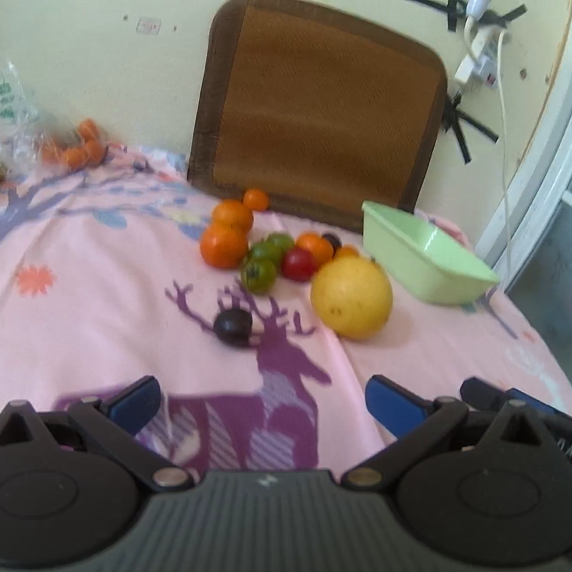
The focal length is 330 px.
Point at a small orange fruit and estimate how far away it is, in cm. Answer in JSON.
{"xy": [223, 245], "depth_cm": 25.0}
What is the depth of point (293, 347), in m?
0.218
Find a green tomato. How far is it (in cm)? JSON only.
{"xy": [258, 275], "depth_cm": 23.7}
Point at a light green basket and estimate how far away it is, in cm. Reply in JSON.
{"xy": [424, 259], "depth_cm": 31.1}
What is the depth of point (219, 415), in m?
0.161
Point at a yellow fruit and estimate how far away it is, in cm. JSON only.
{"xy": [350, 291], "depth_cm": 21.6}
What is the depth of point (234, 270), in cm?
26.9
